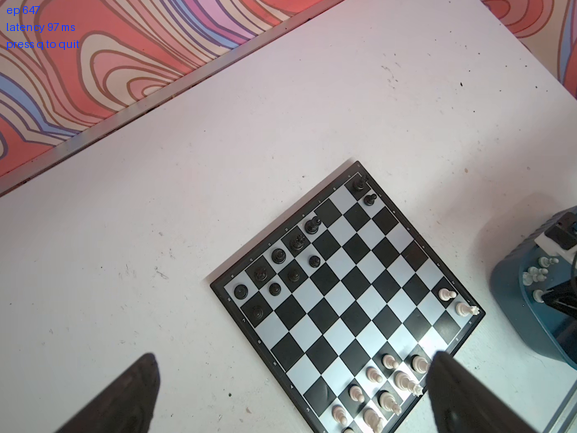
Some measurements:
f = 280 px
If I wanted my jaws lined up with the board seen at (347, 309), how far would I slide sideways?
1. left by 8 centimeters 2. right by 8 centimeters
2. right by 8 centimeters
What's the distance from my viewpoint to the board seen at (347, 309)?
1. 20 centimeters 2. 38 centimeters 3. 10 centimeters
2. 38 centimeters
